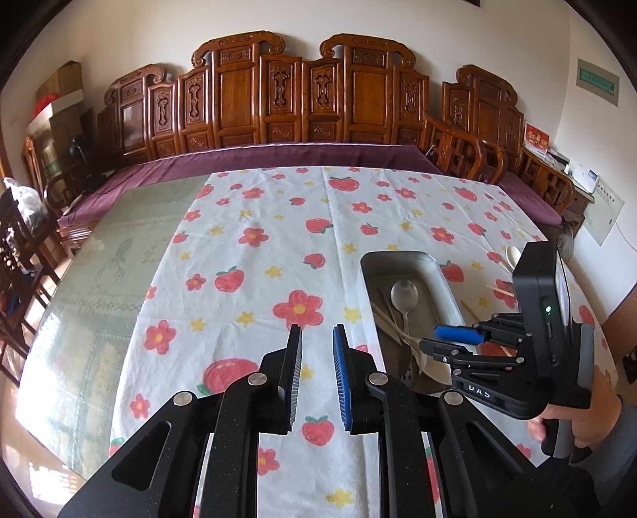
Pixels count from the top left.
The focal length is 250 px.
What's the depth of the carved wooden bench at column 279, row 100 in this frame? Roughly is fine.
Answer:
I'd say 103 centimeters.
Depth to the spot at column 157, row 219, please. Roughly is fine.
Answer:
I'd say 49 centimeters.
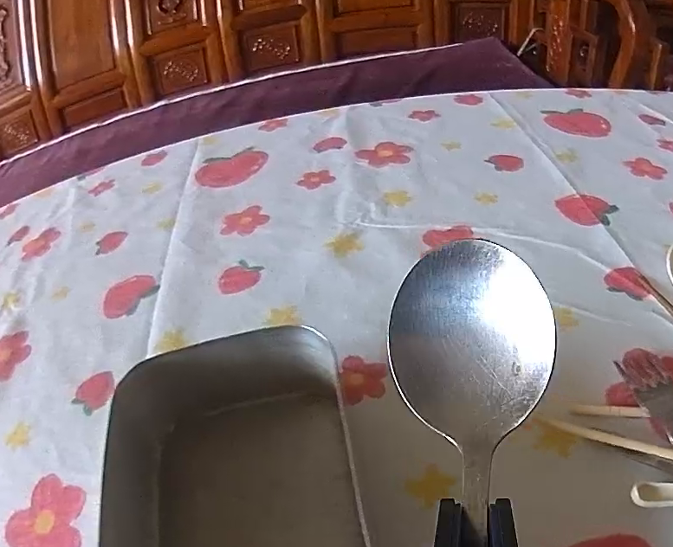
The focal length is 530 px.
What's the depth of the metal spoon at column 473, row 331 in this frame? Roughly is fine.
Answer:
I'd say 15 centimeters.
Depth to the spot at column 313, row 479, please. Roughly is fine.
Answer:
I'd say 26 centimeters.
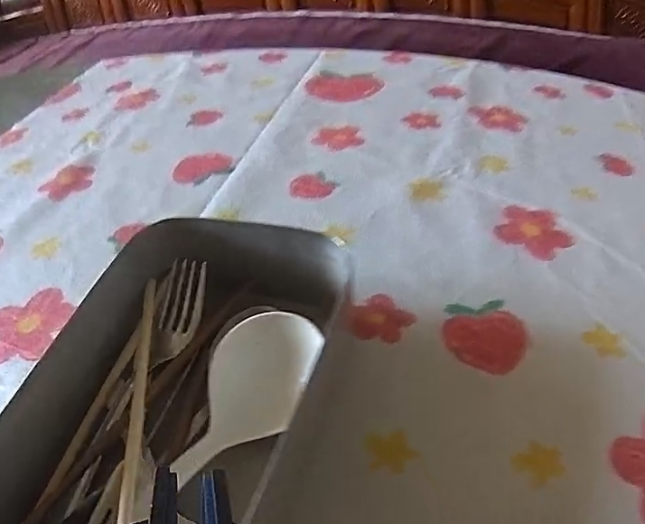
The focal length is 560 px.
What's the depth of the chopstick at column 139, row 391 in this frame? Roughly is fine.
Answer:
I'd say 26 centimeters.
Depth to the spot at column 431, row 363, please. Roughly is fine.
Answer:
I'd say 28 centimeters.
